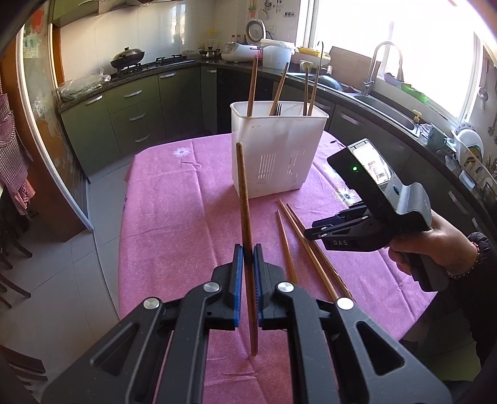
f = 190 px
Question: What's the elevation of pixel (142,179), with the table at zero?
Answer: ~0.0cm

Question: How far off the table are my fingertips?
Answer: ~12.8cm

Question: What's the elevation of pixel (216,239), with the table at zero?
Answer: ~0.0cm

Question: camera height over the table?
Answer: ~24.8cm

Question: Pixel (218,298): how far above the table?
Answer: ~16.3cm

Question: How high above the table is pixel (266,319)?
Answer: ~16.9cm

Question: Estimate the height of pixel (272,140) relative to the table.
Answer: ~11.9cm

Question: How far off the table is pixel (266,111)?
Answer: ~14.2cm

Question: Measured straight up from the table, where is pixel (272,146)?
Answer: ~10.9cm

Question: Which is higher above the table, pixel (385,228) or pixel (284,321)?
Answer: Pixel (284,321)

